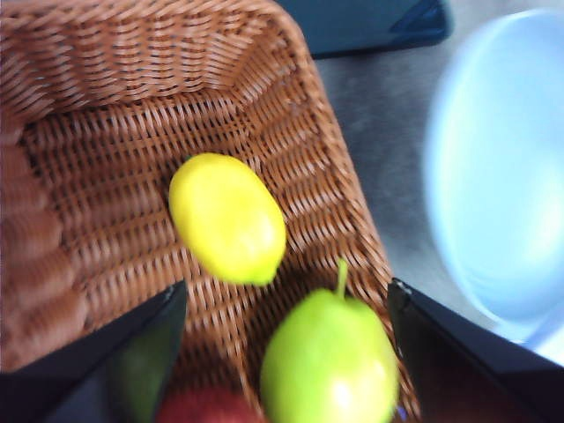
the lemon grasp width	5.2 centimeters
est. distance the lemon @ (226, 219) to the wicker basket @ (105, 115)	10.3 centimeters
the wicker basket or the lemon in front	The lemon
approx. length of the lemon	8.0 centimeters
